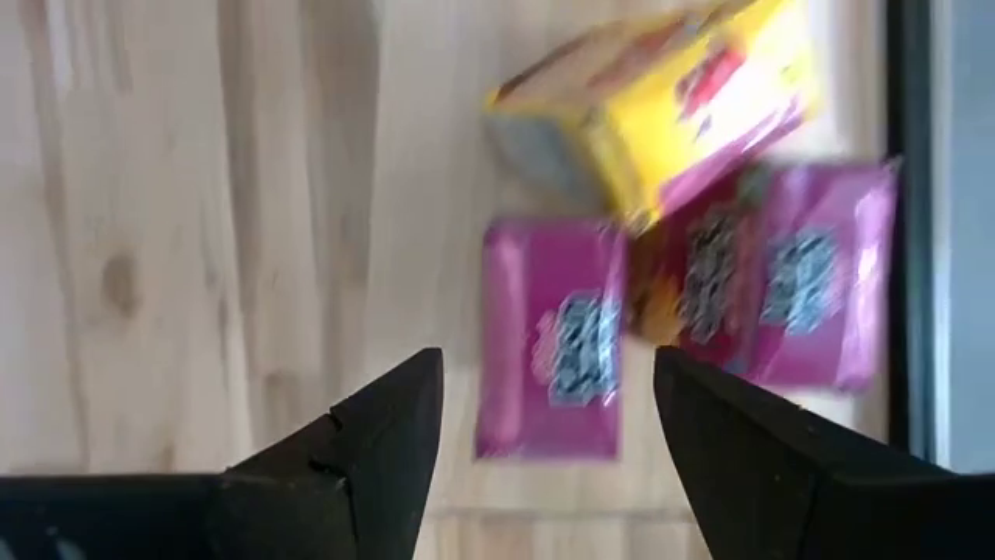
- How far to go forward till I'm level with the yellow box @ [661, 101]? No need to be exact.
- About 0.05 m.
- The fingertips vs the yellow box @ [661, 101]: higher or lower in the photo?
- Lower.
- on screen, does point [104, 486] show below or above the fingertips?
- Below.
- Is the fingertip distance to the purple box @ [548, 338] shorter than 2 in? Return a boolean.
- True
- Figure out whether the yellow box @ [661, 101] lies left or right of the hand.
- Right.
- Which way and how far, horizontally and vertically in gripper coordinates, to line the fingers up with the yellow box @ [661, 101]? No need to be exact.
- Right by 0.03 m / up by 0.05 m.
